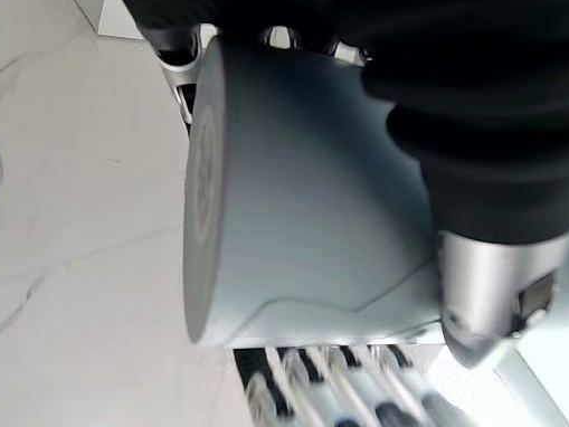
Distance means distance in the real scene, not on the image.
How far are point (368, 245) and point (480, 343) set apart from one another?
0.034 m

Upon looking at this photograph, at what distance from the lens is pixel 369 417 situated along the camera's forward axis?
129 mm

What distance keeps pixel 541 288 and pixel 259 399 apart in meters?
0.099

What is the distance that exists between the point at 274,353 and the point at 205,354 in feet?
2.328

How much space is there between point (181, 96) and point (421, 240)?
9.7cm

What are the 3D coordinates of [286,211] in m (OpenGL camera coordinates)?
(0.001, 0.000, -0.074)

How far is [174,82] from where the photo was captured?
124 millimetres

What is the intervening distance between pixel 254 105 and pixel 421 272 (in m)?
0.055

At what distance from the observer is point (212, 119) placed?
84mm

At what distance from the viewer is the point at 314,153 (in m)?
0.075

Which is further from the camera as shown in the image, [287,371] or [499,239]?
[287,371]

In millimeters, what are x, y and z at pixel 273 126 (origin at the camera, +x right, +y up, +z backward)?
(-2, 18, -75)

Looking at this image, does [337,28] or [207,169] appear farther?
[207,169]

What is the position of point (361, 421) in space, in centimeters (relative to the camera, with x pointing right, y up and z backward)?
(2.9, -7.9, -12.7)

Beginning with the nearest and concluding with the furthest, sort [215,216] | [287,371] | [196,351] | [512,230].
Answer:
[512,230] → [215,216] → [287,371] → [196,351]

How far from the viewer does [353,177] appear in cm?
7.7

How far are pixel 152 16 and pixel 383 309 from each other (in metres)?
0.086

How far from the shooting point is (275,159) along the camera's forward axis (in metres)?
0.074

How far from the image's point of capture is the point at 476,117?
5.0 cm

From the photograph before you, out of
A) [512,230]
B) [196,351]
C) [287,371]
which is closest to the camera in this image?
[512,230]

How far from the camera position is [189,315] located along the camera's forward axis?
0.340 feet

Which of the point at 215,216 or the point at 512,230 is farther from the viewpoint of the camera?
the point at 215,216

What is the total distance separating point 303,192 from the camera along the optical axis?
0.074 m
